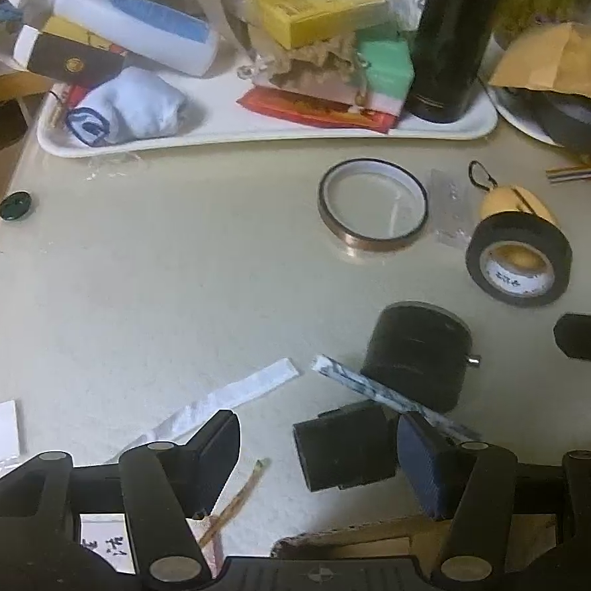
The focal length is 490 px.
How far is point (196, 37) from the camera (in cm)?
40.2
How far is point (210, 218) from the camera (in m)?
0.355
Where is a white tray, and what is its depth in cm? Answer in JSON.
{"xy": [257, 134], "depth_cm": 38.3}
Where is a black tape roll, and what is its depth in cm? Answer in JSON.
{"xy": [519, 261], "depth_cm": 32.4}
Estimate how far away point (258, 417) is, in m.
0.283
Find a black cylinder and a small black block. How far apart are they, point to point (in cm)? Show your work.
Black cylinder: pixel (416, 352), depth ≈ 25.4 cm
Small black block: pixel (343, 454), depth ≈ 23.7 cm
Difference across the image ≈ 6.3 cm
Depth difference = 25.4 − 23.7 = 1.7 cm
Straight-line distance = √(difference across the image² + depth difference²) = √(6.3² + 1.7²) = 6.5 cm
